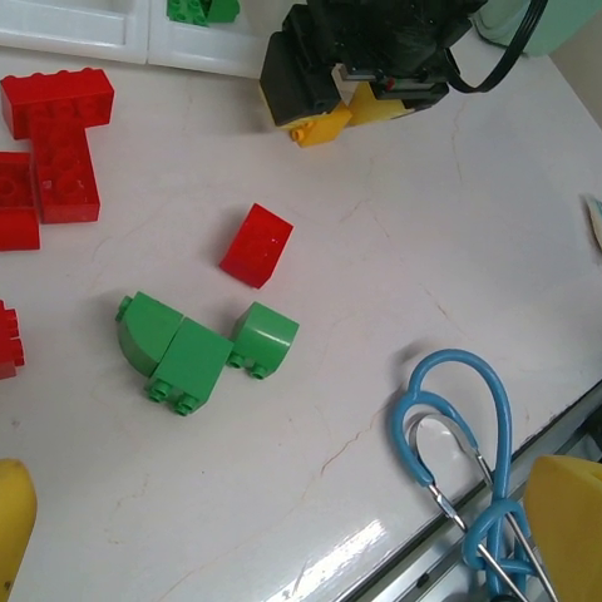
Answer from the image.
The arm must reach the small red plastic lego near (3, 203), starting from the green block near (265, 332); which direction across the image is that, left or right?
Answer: left
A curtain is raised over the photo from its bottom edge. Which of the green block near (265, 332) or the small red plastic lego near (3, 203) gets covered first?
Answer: the green block
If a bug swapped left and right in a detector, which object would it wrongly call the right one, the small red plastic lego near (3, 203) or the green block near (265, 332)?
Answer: the small red plastic lego
